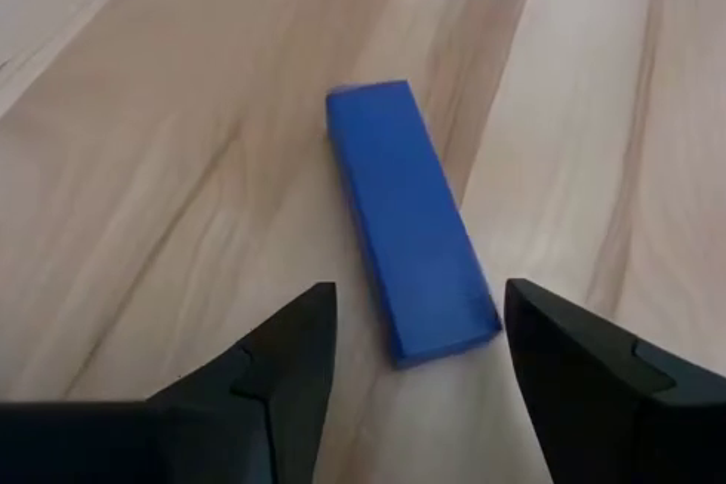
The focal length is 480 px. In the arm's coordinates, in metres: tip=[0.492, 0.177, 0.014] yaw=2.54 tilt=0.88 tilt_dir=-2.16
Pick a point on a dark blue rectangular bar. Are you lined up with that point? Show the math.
Dark blue rectangular bar: at (409, 222)
Spot straight below the gripper: (420, 302)
Error right in the picture ≈ -0.002 m
Error up in the picture ≈ 0.019 m
Picture right, in the arm's axes = (cos(yaw), sin(yaw)) = (cos(2.54), sin(2.54)) = (-0.824, 0.566)
Picture up, in the arm's axes = (-sin(yaw), cos(yaw)) = (-0.566, -0.824)
Move = error right × picture right + error up × picture up = -0.002 × (-0.824, 0.566) + 0.019 × (-0.566, -0.824) = (-0.009, -0.017) m
Goal = tip + move = (0.492, 0.177) + (-0.009, -0.017) = (0.483, 0.160) m
Length of the move = √((-0.009)² + (-0.017)²) = 0.019 m
Lined up (within 0.02 m)? 0.019 < 0.02, so yes
